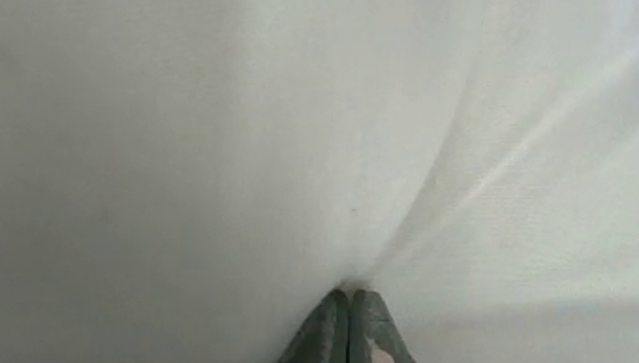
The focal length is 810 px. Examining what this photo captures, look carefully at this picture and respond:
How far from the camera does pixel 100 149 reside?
0.14m

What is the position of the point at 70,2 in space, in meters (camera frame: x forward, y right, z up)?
(0.143, -0.043, 0.031)

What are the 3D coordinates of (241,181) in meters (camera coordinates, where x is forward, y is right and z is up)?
(0.142, -0.013, 0.000)

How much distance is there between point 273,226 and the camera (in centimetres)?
14.2

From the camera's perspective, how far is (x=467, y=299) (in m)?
0.15

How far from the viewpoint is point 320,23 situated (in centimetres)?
14.6

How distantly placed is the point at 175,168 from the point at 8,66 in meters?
0.03

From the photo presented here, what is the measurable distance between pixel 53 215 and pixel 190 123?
0.03 m

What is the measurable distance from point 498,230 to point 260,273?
0.04 metres

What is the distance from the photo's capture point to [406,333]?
0.479 feet

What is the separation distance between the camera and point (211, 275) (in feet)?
0.46

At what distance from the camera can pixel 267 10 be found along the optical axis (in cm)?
14.5

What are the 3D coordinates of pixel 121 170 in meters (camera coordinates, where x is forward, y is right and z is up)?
(0.141, -0.034, 0.002)

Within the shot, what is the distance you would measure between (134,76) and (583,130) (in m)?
0.08

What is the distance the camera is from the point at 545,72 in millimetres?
155

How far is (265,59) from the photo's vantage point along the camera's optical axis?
144 mm

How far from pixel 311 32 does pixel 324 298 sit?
47mm
